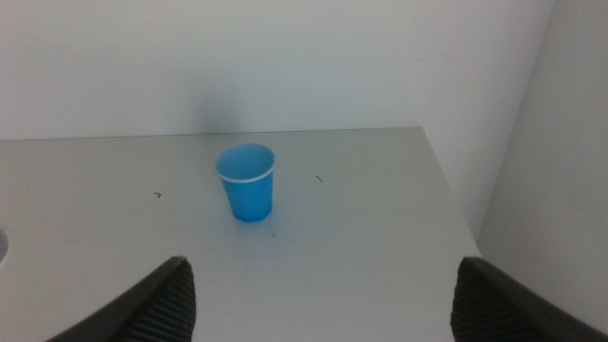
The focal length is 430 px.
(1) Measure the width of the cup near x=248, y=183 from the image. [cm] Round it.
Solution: roughly 6 cm
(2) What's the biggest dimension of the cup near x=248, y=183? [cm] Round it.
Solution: roughly 9 cm
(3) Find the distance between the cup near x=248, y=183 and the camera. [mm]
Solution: roughly 466 mm
